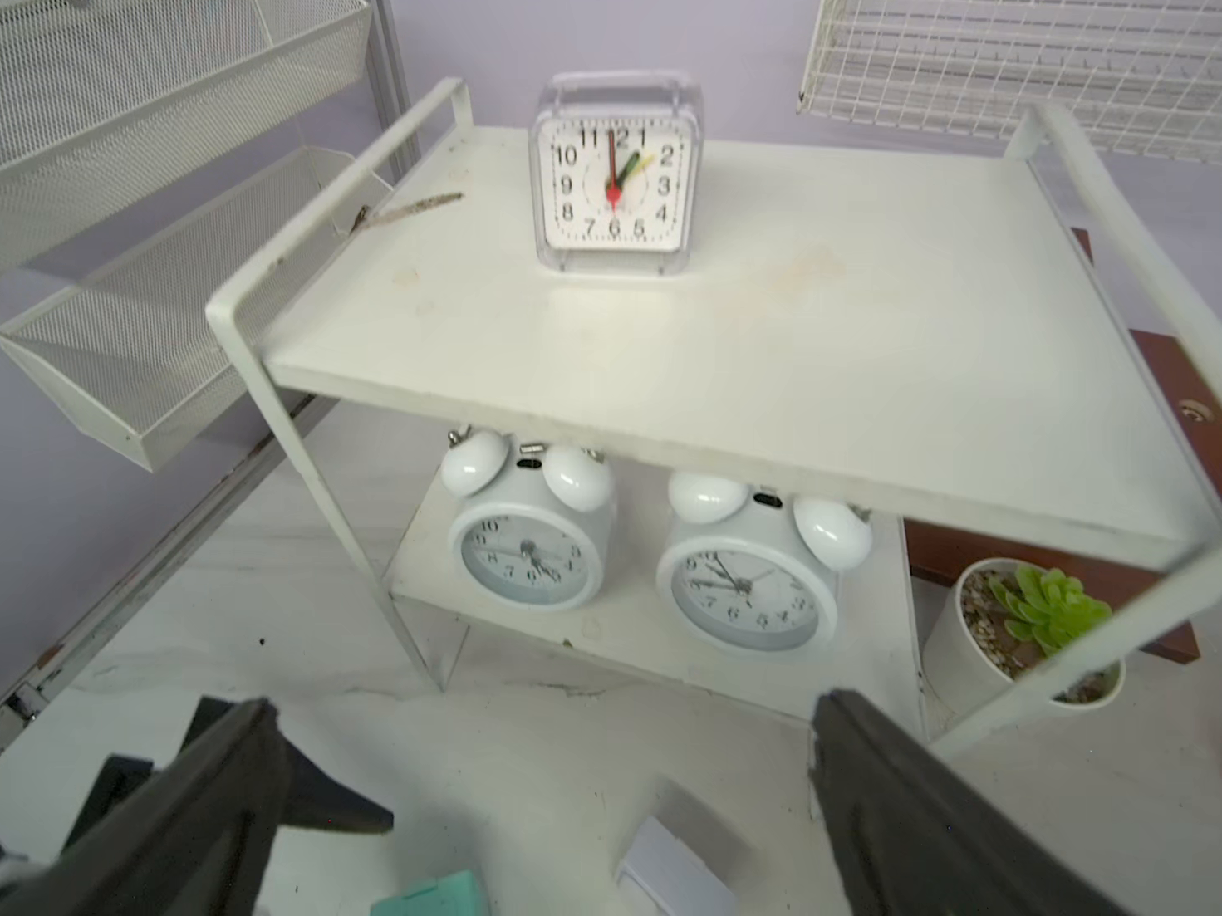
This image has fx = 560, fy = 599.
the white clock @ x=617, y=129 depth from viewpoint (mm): 190
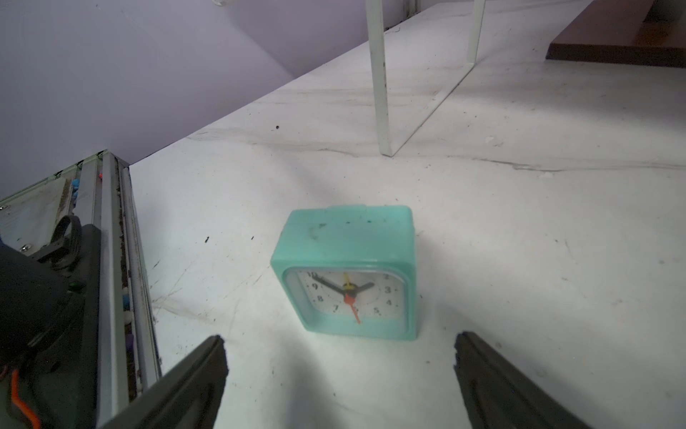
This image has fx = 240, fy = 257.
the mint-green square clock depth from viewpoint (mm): 92
